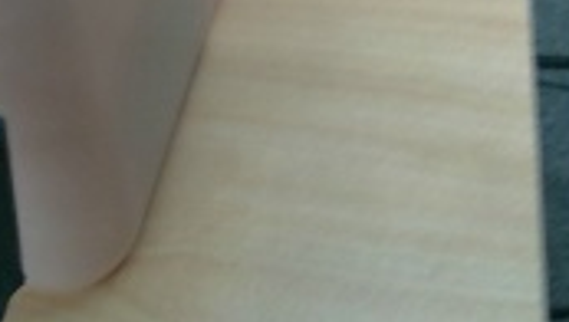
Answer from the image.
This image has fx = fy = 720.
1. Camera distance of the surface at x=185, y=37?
214 millimetres
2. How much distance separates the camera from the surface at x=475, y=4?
252 millimetres
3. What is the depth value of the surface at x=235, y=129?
222 millimetres
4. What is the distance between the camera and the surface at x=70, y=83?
131 millimetres
